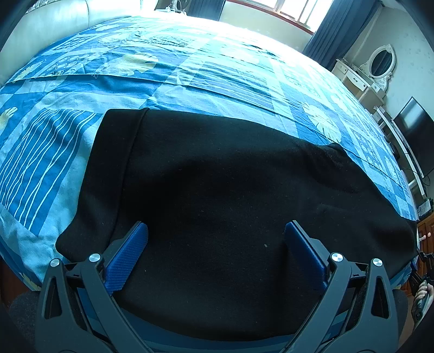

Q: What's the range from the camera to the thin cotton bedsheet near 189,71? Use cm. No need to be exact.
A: 26
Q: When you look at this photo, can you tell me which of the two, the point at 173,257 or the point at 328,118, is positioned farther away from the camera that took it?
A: point at 328,118
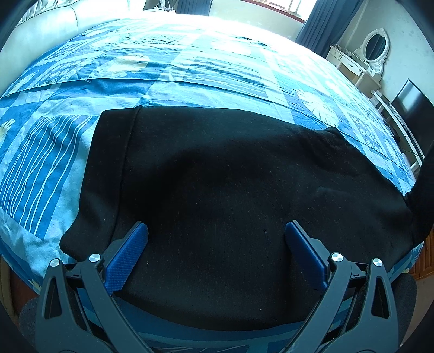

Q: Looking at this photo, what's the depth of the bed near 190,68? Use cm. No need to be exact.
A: 26
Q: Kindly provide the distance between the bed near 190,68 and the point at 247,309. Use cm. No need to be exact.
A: 34
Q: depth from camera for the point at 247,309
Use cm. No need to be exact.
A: 8
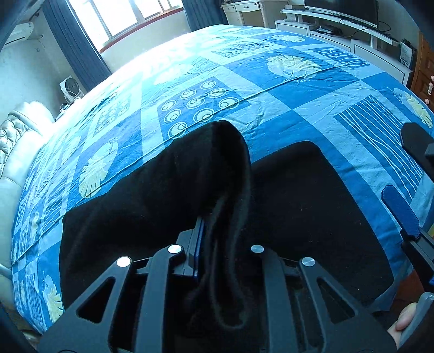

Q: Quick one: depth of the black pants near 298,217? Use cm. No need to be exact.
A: 11
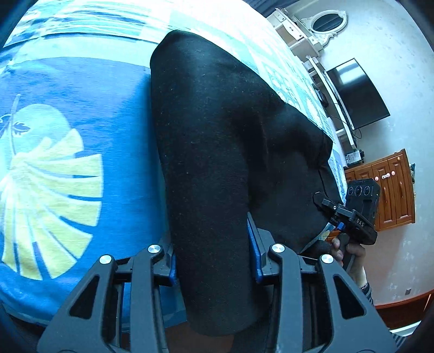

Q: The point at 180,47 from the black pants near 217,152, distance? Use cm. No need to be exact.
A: 9
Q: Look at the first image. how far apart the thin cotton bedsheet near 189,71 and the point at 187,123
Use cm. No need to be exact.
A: 20
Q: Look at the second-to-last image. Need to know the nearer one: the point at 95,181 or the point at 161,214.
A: point at 161,214
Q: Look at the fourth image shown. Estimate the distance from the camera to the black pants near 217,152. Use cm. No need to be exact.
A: 9
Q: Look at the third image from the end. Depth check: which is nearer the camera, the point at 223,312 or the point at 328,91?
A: point at 223,312
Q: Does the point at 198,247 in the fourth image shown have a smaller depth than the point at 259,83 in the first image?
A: yes
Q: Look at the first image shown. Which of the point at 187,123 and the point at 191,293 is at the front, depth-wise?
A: point at 191,293
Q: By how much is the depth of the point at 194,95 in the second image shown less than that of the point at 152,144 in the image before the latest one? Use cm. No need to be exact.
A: 4
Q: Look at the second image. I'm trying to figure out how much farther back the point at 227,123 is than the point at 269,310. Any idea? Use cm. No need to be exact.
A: 7
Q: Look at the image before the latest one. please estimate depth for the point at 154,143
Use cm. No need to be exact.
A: 25
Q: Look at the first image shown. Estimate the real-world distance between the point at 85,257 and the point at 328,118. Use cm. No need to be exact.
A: 49
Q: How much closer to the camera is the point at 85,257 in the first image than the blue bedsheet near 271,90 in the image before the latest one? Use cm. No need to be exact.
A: 16
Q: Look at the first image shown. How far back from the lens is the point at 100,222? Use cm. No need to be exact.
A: 9
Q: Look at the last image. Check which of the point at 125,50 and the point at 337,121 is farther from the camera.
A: point at 337,121
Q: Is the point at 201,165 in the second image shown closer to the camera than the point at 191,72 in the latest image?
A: no
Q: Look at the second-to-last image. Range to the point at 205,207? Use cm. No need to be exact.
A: 11
